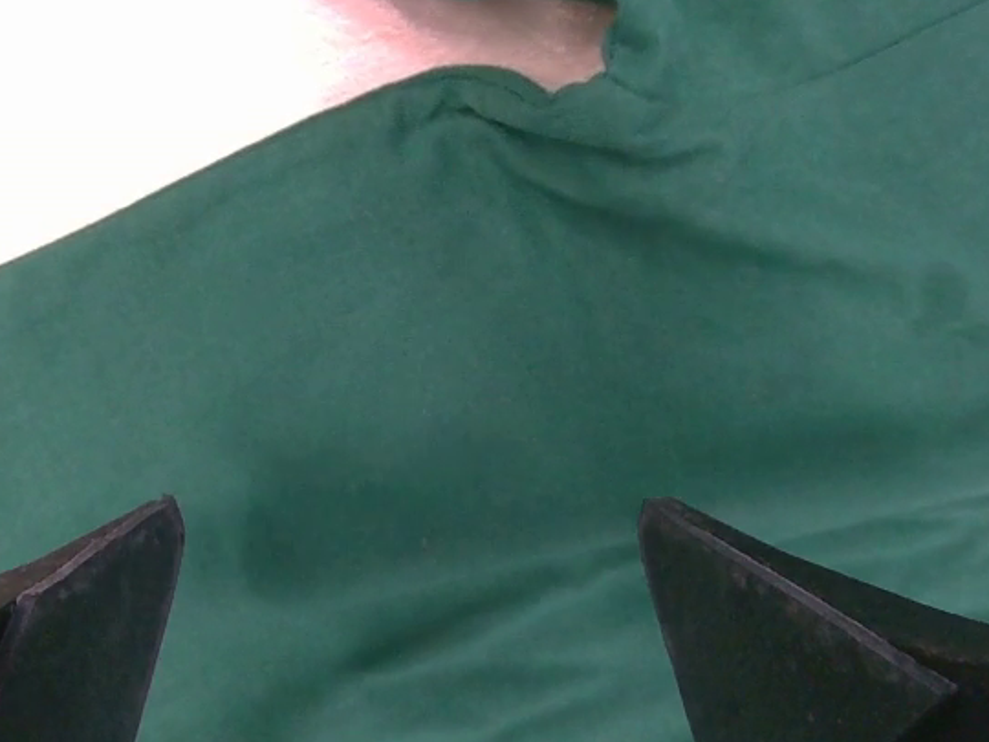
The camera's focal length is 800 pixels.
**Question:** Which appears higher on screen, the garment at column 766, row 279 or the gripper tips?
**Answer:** the garment at column 766, row 279

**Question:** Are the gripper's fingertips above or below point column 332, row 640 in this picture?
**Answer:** above

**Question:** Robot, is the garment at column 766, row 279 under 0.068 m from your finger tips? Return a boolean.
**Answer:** false

